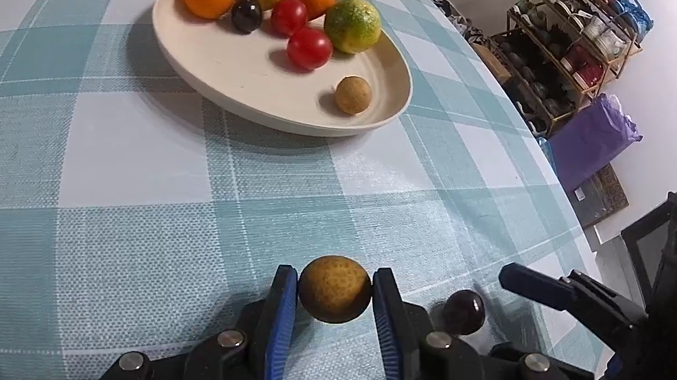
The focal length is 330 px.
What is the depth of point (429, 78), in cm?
36.6
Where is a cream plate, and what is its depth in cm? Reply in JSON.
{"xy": [214, 64], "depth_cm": 21.3}
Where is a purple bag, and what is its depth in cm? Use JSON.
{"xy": [594, 139], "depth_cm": 127.2}
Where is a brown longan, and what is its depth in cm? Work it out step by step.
Pixel: (336, 296)
Endpoints: (335, 255), (335, 324)
Apparent span = 324 - 255 = 69 px
Real span ≈ 2.8 cm
Depth = focal length × real span / apparent span = 330 × 2.8 / 69 = 13.4 cm
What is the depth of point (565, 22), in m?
1.345
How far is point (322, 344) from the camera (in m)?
0.151
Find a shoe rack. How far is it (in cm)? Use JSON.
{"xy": [575, 31], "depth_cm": 130.8}
